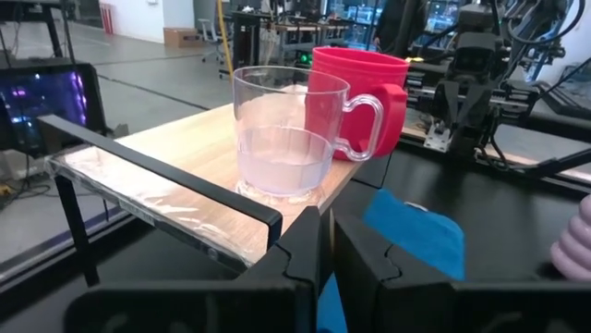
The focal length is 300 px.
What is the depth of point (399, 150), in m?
0.701
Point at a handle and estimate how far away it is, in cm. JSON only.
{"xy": [364, 98], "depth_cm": 18.8}
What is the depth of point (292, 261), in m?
0.066
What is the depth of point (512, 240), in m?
0.441
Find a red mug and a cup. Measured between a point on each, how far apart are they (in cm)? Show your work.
Red mug: at (372, 70), depth ≈ 23.1 cm
Cup: at (292, 104), depth ≈ 16.3 cm
Offset in the image plane ≈ 7.4 cm
Depth offset = 23.1 − 16.3 = 6.8 cm
Total distance = √(offset in the image plane² + depth offset²) = √(7.4² + 6.8²) = 10.0 cm
